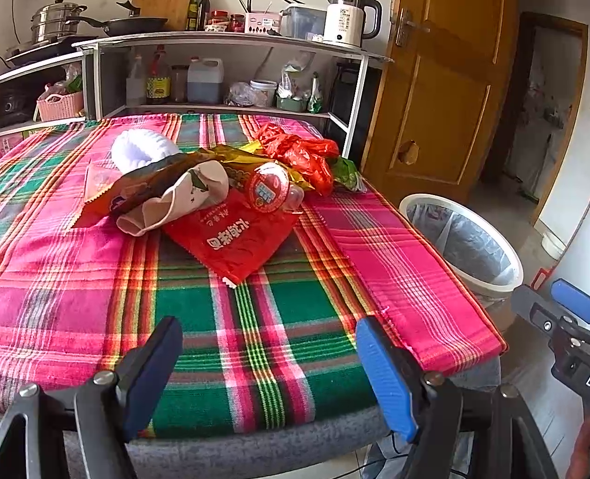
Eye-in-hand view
[INFO] sensor-to-flat red packet at <232, 238> distance: 219 millimeters
[INFO] range to the kettle at <348, 17>: 779 millimeters
[INFO] measured distance the plaid cloth at <39, 296> to the flat red packet at <232, 238>: 155 millimeters
[INFO] range to the plaid cloth at <39, 296>: 133 millimeters
[INFO] distance from camera to the red lid at <272, 189>: 240 millimeters
[INFO] viewer distance to the crumpled beige wrapper at <179, 199>: 178 millimeters
[INFO] the red plastic bag at <300, 152> depth from viewpoint: 296 millimeters
[INFO] depth reading for the surface at <122, 115>: 1073 millimeters
